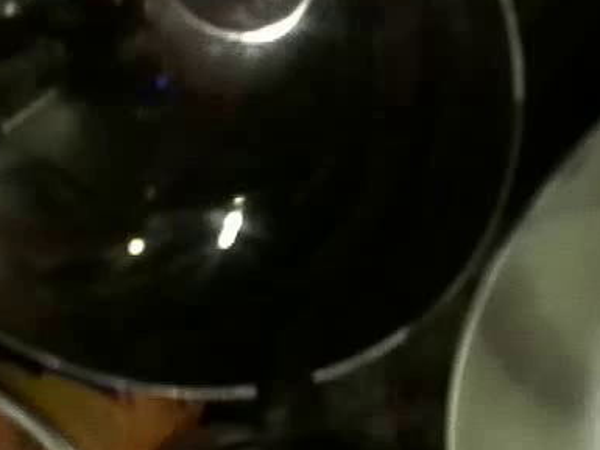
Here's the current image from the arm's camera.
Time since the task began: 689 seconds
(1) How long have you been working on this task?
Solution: 689 seconds
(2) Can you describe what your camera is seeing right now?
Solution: The view is dim and blurry, with a large, dark, glossy round object that has a thin shiny rim filling most of it. Part of a pale, rounded item shows at the right, and there is a patch of orange and yellow at the bottom left. Bright spots of light gleam on the dark surface.
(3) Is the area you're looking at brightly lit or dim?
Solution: Dim
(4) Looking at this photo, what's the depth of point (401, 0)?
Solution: 19.9 centimetres
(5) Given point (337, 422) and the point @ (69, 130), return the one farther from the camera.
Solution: point (337, 422)
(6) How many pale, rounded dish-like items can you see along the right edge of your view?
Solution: I can see one.
